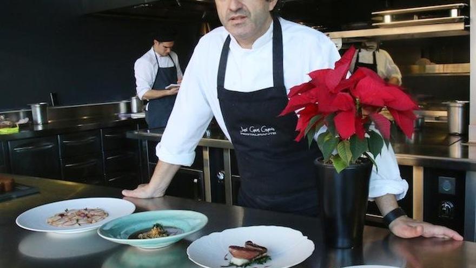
Which has the bigger maximum extent, the stainless steel pot @ 457,117 or the teal plate @ 146,223?
Options: the stainless steel pot | the teal plate
=> the teal plate
width check, the black plant pot @ 343,202 vs 0.065 meters: is it wider
Options: Yes | No
=> Yes
Find the distance between the black apron @ 269,142 and the camera.
Options: 1.27 meters | 2.16 meters
=> 2.16 meters
what length is the black plant pot @ 343,202
Options: 0.08 meters | 0.17 meters
=> 0.17 meters
